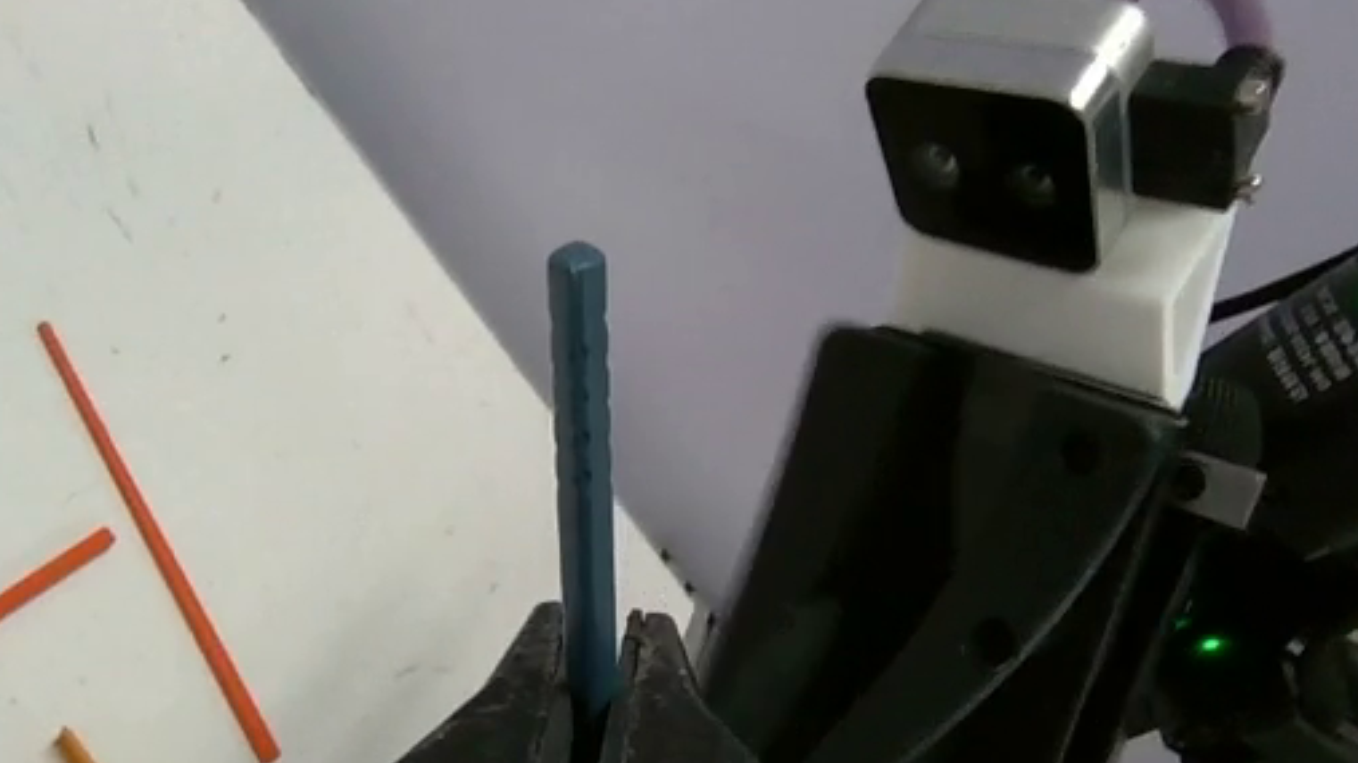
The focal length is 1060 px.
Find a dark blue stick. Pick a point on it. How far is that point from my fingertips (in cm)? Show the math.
Where the fingertips would meet: at (609, 634), depth ≈ 14.9 cm
Dark blue stick: at (574, 266), depth ≈ 9.4 cm
Forward = object depth − fingertip depth = 9.4 − 14.9 = -5.5 cm
Right of the fingertips ≈ -0.1 cm
Down from the fingertips ≈ -3.9 cm
Total distance = √(forward² + right² + down²) = √((-5.5)² + (-0.1)² + (-3.9)²) = 6.7 cm
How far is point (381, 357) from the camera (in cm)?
55.0
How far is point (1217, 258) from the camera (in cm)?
18.4
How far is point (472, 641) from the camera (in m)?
0.518
